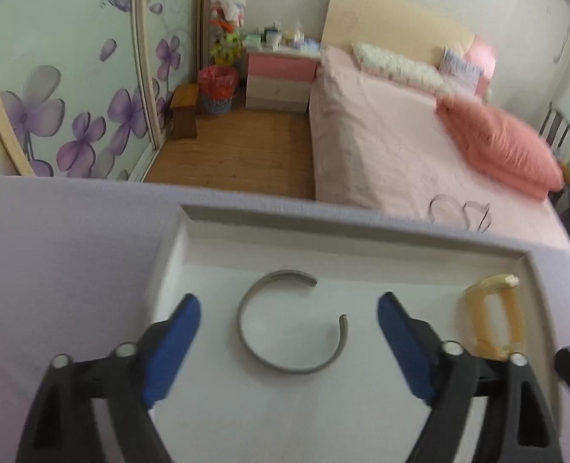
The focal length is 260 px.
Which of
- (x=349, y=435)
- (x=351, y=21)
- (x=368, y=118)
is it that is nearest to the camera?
(x=349, y=435)

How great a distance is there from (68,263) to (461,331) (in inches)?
12.62

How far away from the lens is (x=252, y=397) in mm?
126

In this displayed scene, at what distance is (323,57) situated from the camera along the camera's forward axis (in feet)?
4.437

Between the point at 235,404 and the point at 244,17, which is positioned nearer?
the point at 235,404

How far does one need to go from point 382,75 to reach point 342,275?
1.542m

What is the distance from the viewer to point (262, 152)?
4.588 feet

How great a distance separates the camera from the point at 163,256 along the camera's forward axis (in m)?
0.144

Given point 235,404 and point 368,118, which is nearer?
point 235,404

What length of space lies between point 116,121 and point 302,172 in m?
0.963

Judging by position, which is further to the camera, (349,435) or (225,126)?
(225,126)

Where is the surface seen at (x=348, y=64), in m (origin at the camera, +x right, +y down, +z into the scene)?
(0.384, -1.023, 1.313)

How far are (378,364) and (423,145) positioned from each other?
1012 mm

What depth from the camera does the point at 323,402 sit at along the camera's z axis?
0.420ft

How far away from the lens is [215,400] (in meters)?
0.121

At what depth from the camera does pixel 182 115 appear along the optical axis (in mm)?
1292

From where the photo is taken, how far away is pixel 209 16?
123.2 cm

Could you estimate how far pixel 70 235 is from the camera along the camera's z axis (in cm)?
16.6

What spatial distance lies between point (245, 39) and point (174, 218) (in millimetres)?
1737

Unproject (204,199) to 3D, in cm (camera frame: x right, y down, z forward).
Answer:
(-6.6, -2.7, 20.6)

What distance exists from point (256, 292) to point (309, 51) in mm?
1698

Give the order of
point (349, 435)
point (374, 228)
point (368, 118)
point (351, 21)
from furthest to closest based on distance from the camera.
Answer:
point (351, 21), point (368, 118), point (374, 228), point (349, 435)

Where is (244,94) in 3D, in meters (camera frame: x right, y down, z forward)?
(-0.301, -0.997, 1.689)
